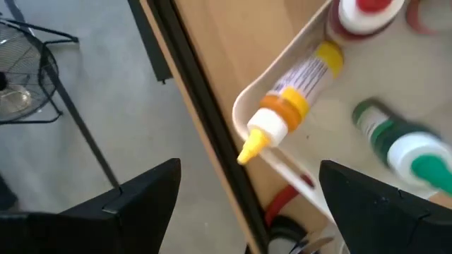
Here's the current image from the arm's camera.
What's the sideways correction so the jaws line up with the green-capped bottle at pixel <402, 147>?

8.8cm to the right.

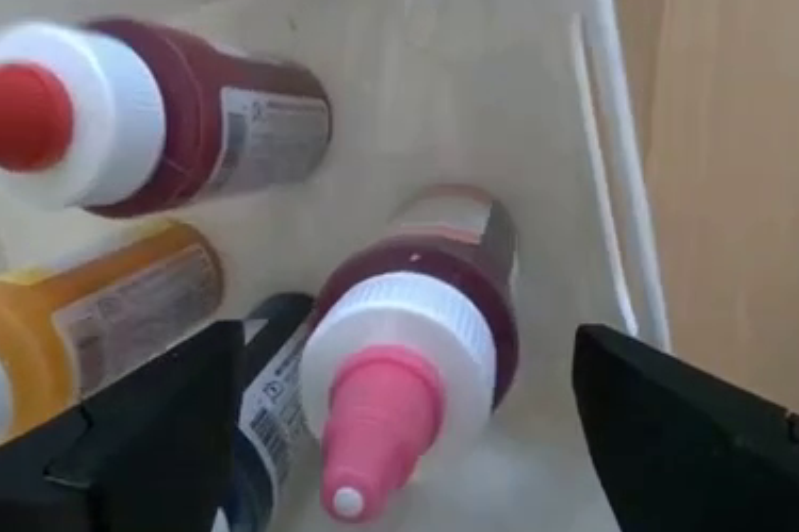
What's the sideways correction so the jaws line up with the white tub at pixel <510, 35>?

3.2cm to the right.

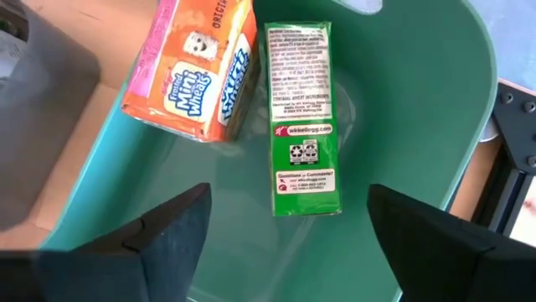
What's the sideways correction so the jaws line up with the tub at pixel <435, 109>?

8.2cm to the right.

